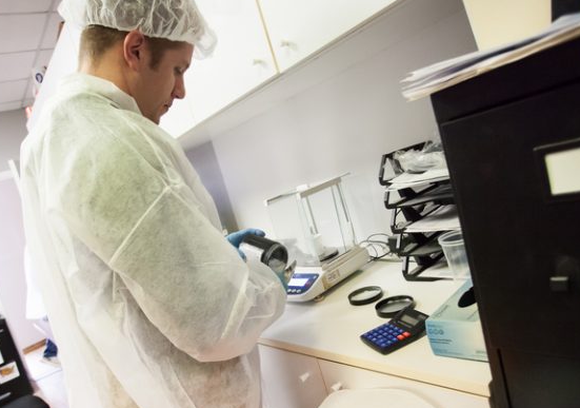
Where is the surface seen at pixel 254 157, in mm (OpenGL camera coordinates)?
(-172, 213, -1811)

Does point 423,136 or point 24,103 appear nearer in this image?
point 423,136

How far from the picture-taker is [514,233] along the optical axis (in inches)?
16.0

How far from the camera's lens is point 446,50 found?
112 cm

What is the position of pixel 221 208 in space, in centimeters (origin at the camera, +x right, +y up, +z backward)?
(-38, -3, -210)

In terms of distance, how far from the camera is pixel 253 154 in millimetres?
1810

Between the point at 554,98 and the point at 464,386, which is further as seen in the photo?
the point at 464,386

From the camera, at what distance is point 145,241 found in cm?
59

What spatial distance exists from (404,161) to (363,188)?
1.12 feet

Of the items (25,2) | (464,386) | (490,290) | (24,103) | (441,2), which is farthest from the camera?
(24,103)

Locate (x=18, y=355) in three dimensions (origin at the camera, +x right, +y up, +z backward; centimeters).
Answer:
(-224, -125, -294)

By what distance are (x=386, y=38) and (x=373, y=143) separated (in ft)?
1.15

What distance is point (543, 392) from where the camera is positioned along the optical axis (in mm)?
428

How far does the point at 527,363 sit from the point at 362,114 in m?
1.04

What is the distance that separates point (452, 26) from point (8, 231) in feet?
14.6

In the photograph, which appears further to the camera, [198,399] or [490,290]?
[198,399]

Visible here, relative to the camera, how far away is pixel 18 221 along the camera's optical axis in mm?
3946

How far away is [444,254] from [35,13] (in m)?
2.83

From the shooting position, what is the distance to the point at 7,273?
382 centimetres

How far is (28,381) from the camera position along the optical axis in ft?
9.88

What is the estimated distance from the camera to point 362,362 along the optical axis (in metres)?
0.74

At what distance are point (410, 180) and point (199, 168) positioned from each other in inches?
55.2

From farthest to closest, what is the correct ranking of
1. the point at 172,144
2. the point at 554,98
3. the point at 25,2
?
the point at 25,2
the point at 172,144
the point at 554,98
